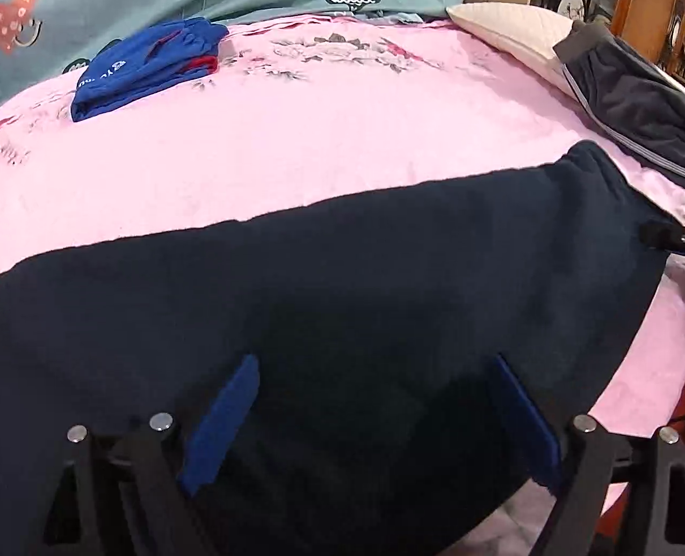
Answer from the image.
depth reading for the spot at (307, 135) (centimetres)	25
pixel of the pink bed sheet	(319, 130)
